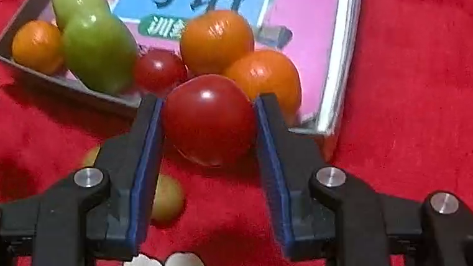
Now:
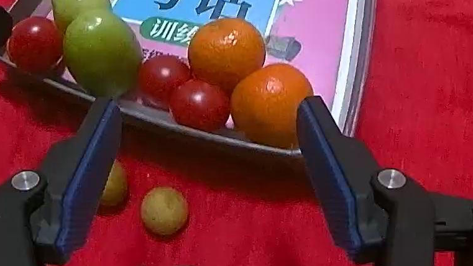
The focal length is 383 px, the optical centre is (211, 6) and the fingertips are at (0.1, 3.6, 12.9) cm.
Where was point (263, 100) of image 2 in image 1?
[248, 83]
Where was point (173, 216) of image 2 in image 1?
[167, 201]
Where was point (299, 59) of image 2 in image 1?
[291, 46]
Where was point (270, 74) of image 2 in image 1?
[256, 60]
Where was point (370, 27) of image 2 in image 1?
[355, 9]
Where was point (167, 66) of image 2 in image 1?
[160, 59]
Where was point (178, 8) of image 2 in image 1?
[174, 5]
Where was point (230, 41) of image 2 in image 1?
[217, 31]
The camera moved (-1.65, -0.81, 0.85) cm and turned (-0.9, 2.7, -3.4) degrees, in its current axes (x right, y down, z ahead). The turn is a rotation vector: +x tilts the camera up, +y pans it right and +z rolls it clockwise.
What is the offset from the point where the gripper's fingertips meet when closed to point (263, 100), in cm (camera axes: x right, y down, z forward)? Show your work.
Same point in image 1: (248, 83)
Lens distortion: small
With the camera's turn undone = (248, 83) rotated by (0.9, -2.7, 3.4) degrees = (225, 78)
Disparity in x = 225 - 263 = -38 px
Pixels from centre = 225 - 211 = 14 px
Depth = (focal length * move right - pixels from centre * move ahead) / disparity = (383 * (-1.65) - 14 * 0.85) / (-38) = (-631.95 - 11.9) / (-38) = -643.85 / (-38) = 16.9 cm
Right of the camera ≈ 2.4 cm
Down from the camera ≈ 4.3 cm
From the fingertips = (right, down, depth) - fingertips = (2.4, 4.3, 16.9) - (0.1, 3.6, 12.9) = (2.3, 0.7, 4.0) cm
Between the fingers? no
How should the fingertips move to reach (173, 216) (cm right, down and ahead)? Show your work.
Same point in image 1: (167, 201)
Lens distortion: large, but it has little effect on this depth
With the camera's turn undone = (167, 201) rotated by (0.9, -2.7, 3.4) degrees = (138, 191)
Disparity in x = 138 - 173 = -35 px
Pixels from centre = 138 - 211 = -73 px
Depth = (focal length * move right - pixels from centre * move ahead) / disparity = (383 * (-1.65) - (-73) * 0.85) / (-35) = (-631.95 - (-62.05)) / (-35) = -569.9 / (-35) = 16.3 cm
Right of the camera ≈ -1.8 cm
Down from the camera ≈ 10.1 cm
From the fingertips = (right, down, depth) - fingertips = (-1.8, 10.1, 16.3) - (0.1, 3.6, 12.9) = (-1.9, 6.5, 3.4) cm
Between the fingers? no
